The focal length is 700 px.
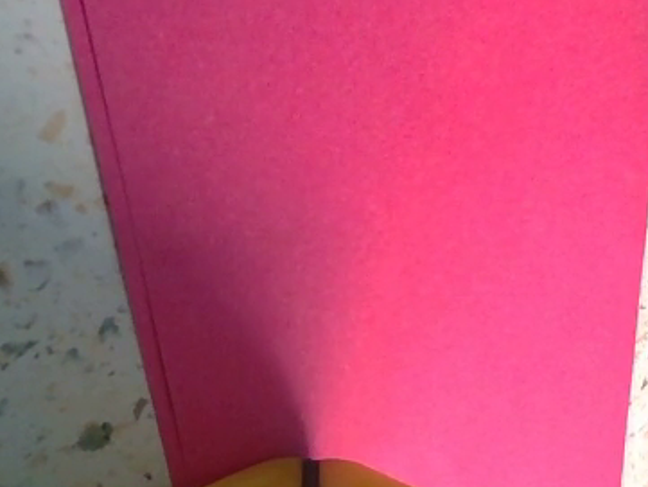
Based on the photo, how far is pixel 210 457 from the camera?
0.083 meters

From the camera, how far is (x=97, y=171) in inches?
2.56

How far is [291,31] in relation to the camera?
0.239 ft

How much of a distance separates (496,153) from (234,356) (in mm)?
47

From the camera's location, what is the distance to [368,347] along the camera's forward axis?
0.095 metres

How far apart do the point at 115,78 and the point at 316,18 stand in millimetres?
23

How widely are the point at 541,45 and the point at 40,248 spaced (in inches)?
2.85

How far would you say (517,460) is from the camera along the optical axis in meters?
0.128

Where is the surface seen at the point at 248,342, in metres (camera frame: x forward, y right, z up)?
(0.082, -0.009, -0.011)

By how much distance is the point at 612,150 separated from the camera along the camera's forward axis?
0.118 m

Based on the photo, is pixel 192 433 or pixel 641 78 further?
pixel 641 78

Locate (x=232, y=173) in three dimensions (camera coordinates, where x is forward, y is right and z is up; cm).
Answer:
(7.3, -1.0, 0.7)

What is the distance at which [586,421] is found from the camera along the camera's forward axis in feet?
0.460

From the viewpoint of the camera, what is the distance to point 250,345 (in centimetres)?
8.2

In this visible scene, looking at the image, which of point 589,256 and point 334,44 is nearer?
point 334,44

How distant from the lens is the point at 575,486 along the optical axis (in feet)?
0.479

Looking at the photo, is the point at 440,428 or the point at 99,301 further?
the point at 440,428

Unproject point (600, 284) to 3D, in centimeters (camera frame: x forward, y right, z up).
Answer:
(12.8, 5.0, -0.7)

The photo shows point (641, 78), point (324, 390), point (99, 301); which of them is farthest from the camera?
point (641, 78)

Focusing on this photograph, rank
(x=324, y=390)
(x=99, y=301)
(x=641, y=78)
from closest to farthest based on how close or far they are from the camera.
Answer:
(x=99, y=301)
(x=324, y=390)
(x=641, y=78)

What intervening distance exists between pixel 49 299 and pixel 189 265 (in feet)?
0.048

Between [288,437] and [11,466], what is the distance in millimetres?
35
